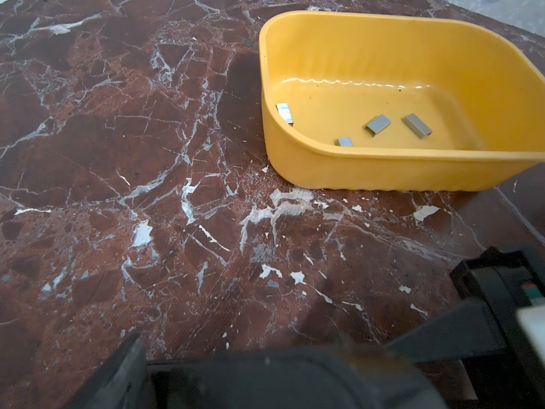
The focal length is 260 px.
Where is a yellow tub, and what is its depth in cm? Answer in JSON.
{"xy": [350, 68], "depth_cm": 28.8}
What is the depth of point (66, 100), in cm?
26.5
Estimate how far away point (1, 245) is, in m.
0.193
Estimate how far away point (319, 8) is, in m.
0.385
